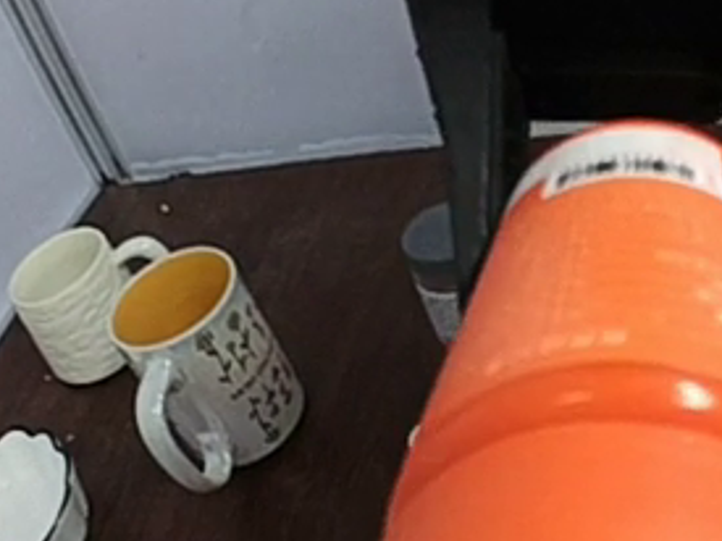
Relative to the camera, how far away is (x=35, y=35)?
882 millimetres

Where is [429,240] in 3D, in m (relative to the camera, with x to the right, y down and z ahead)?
(0.039, -0.017, 0.502)

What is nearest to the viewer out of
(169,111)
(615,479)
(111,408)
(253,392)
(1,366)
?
(615,479)

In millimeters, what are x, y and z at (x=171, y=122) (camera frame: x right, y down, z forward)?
(-207, -159, 941)

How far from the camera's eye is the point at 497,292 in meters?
0.11

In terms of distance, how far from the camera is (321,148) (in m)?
0.90

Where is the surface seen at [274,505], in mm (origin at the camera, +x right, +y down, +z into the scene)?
(-57, 144, 538)

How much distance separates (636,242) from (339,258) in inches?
23.82

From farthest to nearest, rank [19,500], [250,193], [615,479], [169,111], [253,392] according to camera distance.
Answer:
[169,111]
[250,193]
[19,500]
[253,392]
[615,479]

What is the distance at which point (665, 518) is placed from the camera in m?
0.06

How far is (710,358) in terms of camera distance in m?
0.08

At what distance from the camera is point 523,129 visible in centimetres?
19.2

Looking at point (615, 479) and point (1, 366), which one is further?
point (1, 366)

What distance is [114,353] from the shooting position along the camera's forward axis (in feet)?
2.22

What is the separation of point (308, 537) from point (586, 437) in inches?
18.32

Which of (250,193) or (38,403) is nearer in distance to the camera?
(38,403)

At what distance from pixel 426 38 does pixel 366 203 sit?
0.59 metres

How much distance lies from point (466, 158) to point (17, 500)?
0.55 metres

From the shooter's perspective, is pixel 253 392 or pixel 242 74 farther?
pixel 242 74

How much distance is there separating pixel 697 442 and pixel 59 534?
53.4 centimetres

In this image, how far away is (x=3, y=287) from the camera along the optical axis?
847 millimetres

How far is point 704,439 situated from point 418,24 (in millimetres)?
115

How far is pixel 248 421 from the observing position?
0.54 meters
